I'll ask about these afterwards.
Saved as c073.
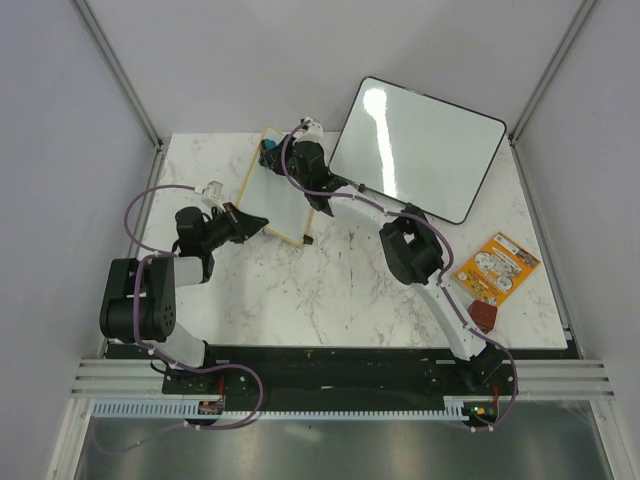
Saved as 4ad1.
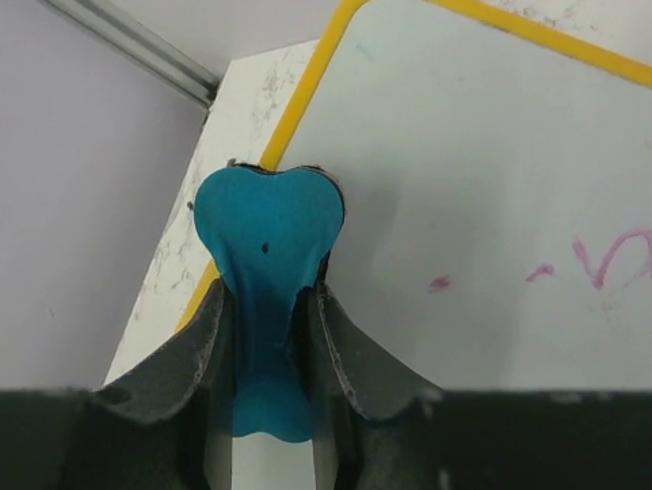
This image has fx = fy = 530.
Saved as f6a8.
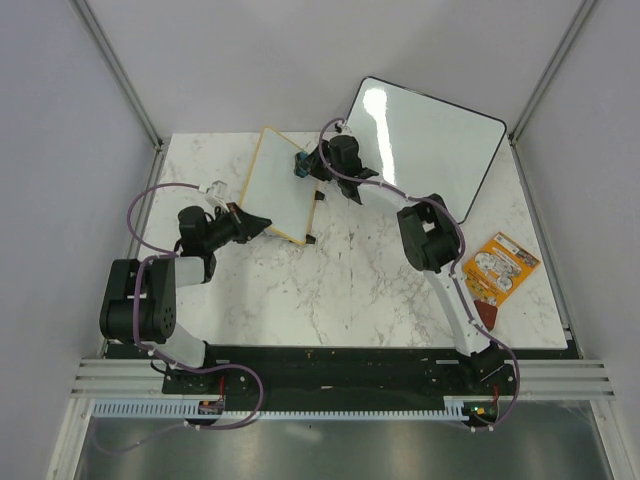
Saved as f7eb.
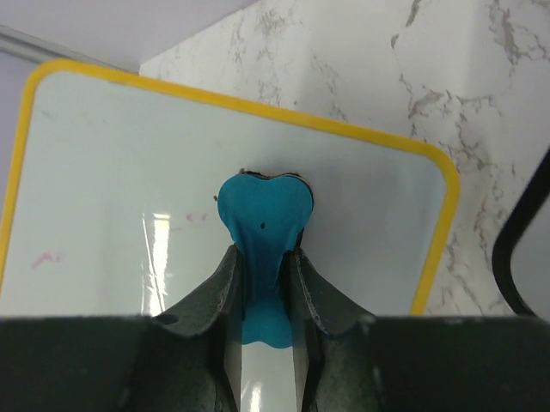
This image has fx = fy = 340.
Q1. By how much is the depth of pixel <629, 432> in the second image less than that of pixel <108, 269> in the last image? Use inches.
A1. 5.3 in

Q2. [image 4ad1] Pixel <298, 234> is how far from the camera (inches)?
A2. 5.1 in

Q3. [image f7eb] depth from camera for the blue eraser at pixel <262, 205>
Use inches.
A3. 5.0 in

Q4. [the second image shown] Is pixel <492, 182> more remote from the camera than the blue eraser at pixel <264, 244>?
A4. Yes

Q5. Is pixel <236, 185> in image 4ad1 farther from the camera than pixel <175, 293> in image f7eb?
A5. No

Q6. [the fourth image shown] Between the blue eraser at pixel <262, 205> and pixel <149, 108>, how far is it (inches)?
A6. 3.0 in

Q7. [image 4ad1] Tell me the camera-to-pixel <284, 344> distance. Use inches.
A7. 5.2 in

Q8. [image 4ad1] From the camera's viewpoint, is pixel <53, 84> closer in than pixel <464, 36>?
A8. No

